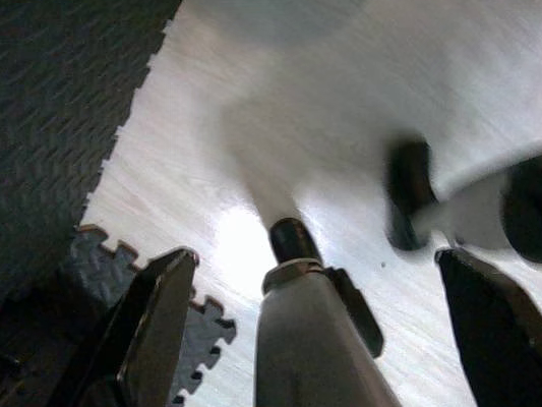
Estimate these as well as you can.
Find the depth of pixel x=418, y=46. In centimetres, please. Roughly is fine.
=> 57 centimetres
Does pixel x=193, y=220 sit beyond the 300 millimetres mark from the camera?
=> yes
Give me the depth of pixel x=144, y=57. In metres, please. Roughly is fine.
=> 0.54 metres
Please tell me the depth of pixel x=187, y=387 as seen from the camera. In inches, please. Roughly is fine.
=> 28 inches
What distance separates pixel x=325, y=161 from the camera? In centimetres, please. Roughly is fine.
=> 60 centimetres
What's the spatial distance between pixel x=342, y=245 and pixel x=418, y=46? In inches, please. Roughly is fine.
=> 12 inches
